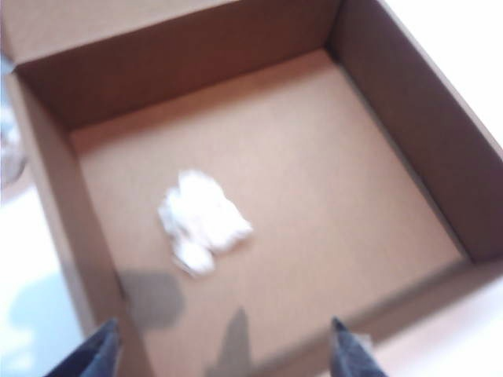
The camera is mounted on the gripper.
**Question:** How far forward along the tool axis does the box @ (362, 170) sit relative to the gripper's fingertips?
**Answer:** 146 millimetres

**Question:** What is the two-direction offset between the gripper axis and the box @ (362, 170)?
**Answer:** 76 millimetres to the right; 23 millimetres down

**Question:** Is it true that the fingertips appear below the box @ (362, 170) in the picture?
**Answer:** yes

